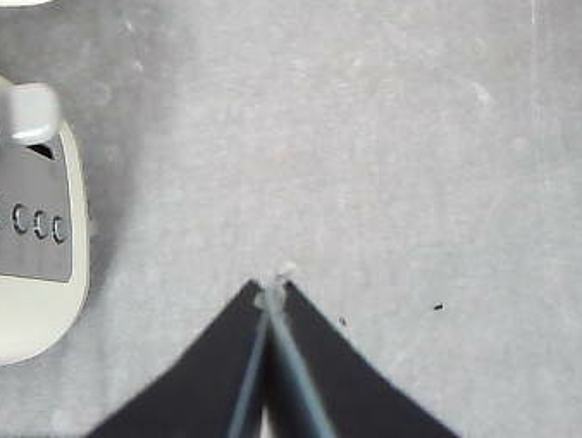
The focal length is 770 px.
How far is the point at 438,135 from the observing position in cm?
44.8

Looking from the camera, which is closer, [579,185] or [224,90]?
[579,185]

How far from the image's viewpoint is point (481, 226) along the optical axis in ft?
1.437

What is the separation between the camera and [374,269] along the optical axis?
1.452 feet

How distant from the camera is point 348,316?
441 millimetres

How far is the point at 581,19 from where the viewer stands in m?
0.445

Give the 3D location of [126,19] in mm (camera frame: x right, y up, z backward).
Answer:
(-104, 125, -480)

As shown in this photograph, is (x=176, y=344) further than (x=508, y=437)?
Yes

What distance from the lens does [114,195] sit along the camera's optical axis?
1.528 ft

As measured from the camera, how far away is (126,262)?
18.09 inches

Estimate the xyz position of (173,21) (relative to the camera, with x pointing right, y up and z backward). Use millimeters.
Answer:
(-74, 123, -476)

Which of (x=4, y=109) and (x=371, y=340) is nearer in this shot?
(x=4, y=109)

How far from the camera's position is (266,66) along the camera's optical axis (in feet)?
1.527

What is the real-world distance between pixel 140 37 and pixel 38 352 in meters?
0.196

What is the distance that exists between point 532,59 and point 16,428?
36.4 centimetres

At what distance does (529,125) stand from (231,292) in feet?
0.640

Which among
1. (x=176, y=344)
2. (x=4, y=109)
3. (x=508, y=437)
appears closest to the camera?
(x=4, y=109)

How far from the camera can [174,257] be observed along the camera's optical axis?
0.457 m

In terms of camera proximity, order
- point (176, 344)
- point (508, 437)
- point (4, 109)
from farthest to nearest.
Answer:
1. point (176, 344)
2. point (508, 437)
3. point (4, 109)

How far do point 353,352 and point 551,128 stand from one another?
0.370 metres

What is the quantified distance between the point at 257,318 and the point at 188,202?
351 mm

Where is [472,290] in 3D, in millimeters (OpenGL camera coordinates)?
(100, -39, -434)

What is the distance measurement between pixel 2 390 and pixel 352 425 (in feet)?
1.368
